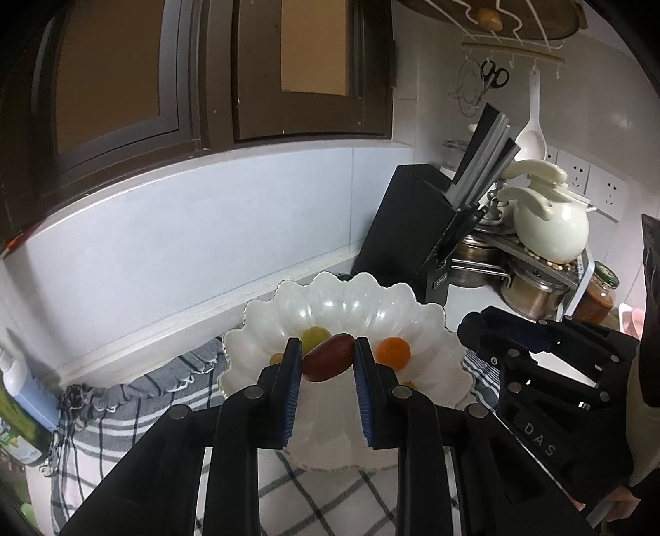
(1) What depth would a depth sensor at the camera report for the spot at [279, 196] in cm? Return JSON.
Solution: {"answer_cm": 34.1}
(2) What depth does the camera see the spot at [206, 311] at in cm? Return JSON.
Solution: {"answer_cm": 33.9}
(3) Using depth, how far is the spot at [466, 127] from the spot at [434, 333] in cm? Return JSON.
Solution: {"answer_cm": 44.9}
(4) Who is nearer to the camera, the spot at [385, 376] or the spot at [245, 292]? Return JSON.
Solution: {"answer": "spot at [385, 376]"}
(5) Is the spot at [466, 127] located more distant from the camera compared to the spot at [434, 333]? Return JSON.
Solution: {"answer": true}
